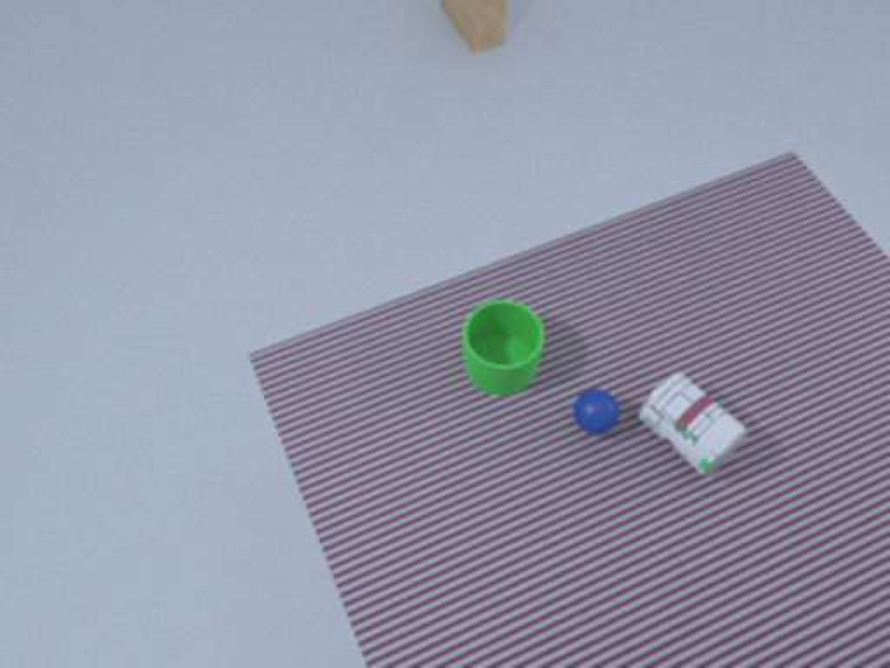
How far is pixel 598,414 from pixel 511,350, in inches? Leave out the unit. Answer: 6.2
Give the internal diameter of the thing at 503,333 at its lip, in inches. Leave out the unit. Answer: 3.5
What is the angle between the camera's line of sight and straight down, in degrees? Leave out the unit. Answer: 32
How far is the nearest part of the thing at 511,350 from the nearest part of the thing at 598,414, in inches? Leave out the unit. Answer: 2.5
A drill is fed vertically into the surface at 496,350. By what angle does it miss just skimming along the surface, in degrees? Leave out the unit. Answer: 90
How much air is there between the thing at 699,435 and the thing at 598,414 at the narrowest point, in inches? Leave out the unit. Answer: 0.9
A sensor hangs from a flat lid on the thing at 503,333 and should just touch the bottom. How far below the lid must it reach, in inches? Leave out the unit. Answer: 2.8
